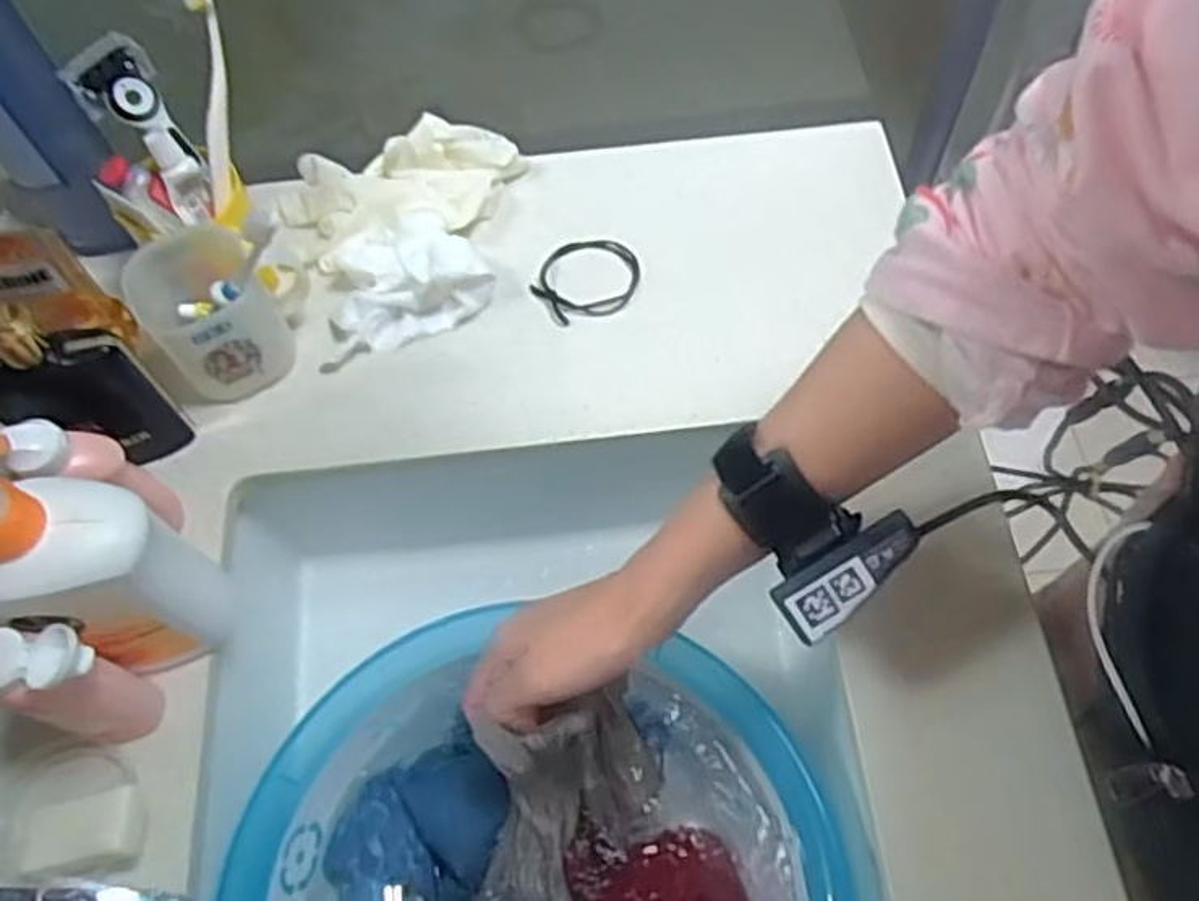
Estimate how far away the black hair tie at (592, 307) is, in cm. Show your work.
Opposite edges: (529, 286), (639, 285)
Real size ≈ 7.2 cm
Size in pixels = sqrt((639 - 529)^2 + (286 - 285)^2) = 110 px
Focal length ≈ 940 px
Distance from the camera = focal length * real size / size in pixels = 940 * 7.2 / 110 = 61.5 cm
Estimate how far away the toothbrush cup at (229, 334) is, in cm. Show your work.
Opposite edges: (164, 236), (255, 394)
Real size ≈ 11.1 cm
Size in pixels = sqrt((255 - 164)^2 + (394 - 236)^2) = 182 px
Distance from the camera = focal length * real size / size in pixels = 940 * 11.1 / 182 = 57.3 cm
